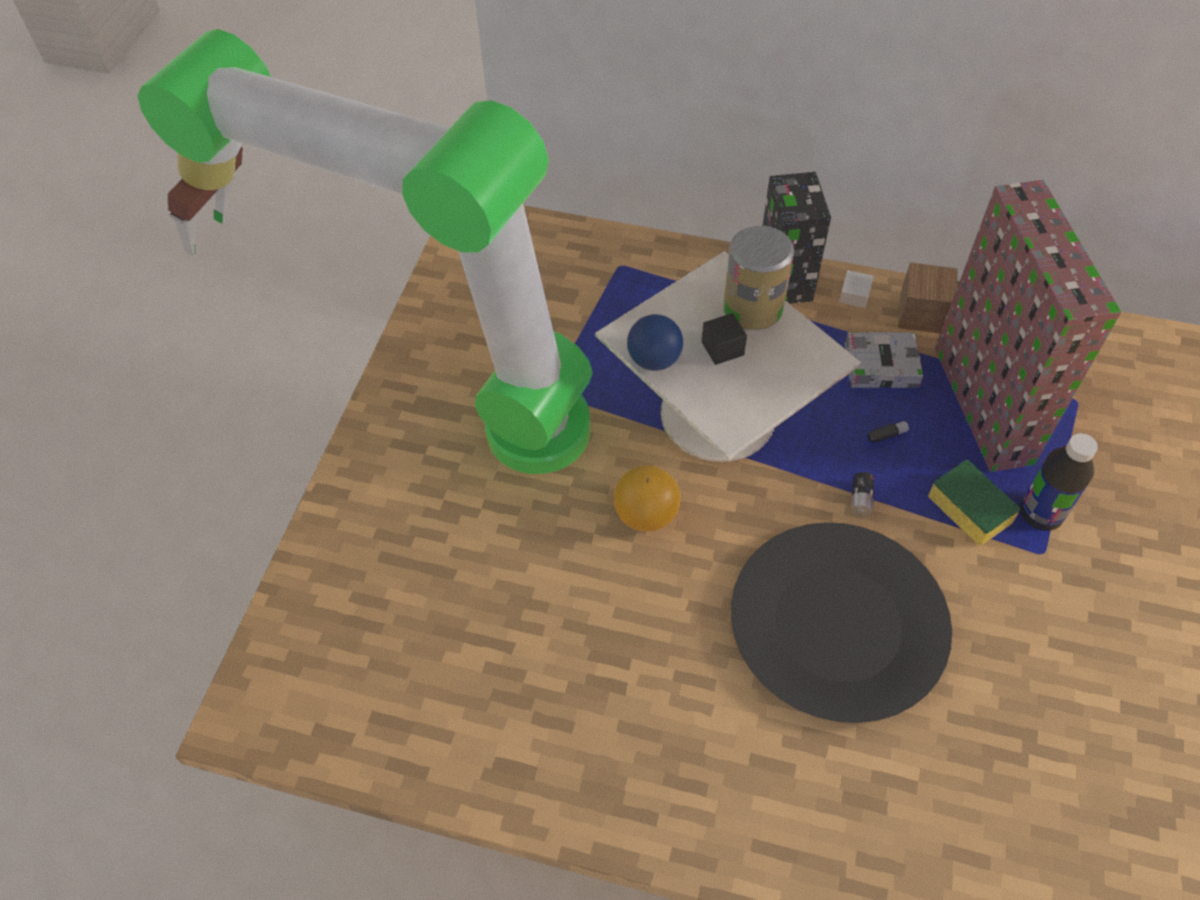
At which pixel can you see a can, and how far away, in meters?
[758,276], 1.257 meters

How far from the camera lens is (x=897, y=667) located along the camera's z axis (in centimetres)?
123.5

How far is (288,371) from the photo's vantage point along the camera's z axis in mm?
2360

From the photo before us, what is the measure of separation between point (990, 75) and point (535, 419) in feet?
2.700

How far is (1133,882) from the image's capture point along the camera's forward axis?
110.9cm

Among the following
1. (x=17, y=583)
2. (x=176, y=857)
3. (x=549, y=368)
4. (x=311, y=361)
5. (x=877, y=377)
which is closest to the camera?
(x=549, y=368)

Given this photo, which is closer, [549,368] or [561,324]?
[549,368]

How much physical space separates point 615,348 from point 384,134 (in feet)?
1.244

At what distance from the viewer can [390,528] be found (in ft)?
4.446

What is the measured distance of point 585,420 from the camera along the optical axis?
139.8 cm

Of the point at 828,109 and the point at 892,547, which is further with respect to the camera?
the point at 828,109

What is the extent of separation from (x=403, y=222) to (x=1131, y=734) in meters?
1.955

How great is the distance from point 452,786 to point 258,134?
73.5 cm

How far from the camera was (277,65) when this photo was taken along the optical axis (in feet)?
9.680

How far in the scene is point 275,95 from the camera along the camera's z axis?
117.2 centimetres

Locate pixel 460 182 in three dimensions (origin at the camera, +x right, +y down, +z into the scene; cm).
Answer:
(-13.1, -25.1, 102.8)

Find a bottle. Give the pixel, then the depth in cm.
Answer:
(1059, 483), 125.8 cm

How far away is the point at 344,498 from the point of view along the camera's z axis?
1381mm

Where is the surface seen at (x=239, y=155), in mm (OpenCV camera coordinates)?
(-461, -377, 1402)
